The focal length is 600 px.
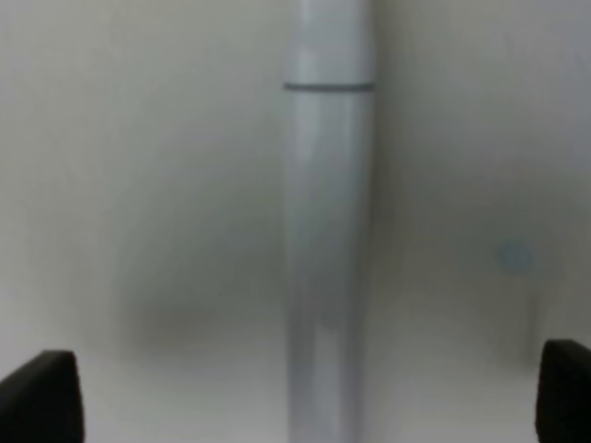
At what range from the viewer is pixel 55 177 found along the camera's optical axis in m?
0.13

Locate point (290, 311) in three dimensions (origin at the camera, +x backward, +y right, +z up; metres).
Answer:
(-0.124, -0.001, -0.019)

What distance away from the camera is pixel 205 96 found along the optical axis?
0.389 feet

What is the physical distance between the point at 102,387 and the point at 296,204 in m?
0.07

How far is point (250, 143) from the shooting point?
121mm

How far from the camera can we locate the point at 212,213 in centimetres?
12.6

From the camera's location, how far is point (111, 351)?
0.454 ft

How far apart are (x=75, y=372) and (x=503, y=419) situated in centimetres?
9.3

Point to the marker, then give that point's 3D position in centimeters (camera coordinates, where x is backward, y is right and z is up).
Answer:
(328, 230), at (-11.4, 0.6, -0.2)

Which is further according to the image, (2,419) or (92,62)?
(92,62)

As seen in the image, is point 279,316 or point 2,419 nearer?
point 2,419

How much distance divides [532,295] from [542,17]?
0.182 ft

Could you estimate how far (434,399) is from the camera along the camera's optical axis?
138 mm

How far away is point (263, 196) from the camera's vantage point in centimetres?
12.4

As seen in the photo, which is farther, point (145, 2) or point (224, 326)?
point (224, 326)

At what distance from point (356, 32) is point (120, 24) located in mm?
46

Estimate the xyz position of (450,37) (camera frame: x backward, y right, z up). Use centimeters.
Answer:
(-11.2, 2.8, 3.4)

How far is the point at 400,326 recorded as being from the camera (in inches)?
5.21
